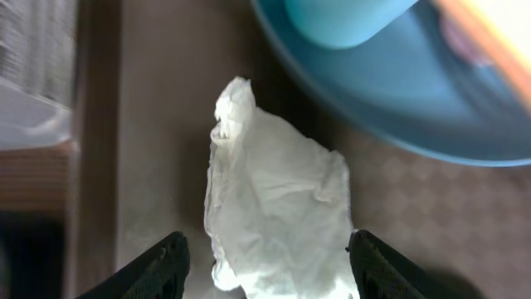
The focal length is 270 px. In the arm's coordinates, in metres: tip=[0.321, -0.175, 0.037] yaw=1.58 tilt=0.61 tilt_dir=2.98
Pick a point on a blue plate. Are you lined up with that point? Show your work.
Blue plate: pixel (437, 104)
Going straight down, the gripper lands at: (255, 228)
Offset right in the image ≈ 0.104 m
Offset up in the image ≈ 0.068 m
Image right, in the arm's axes = (cos(yaw), sin(yaw)) = (cos(1.58), sin(1.58)) = (-0.009, 1.000)
Image up, in the arm's axes = (-sin(yaw), cos(yaw)) = (-1.000, -0.009)
Move = offset right × image right + offset up × image up = 0.104 × (-0.009, 1.000) + 0.068 × (-1.000, -0.009) = (-0.069, 0.103) m
Target = tip + move = (0.321, -0.175) + (-0.069, 0.103) = (0.252, -0.072) m
Distance to move = √((-0.069)² + 0.103²) = 0.124 m
Lined up (within 0.02 m)? 0.124 ≥ 0.02, so no
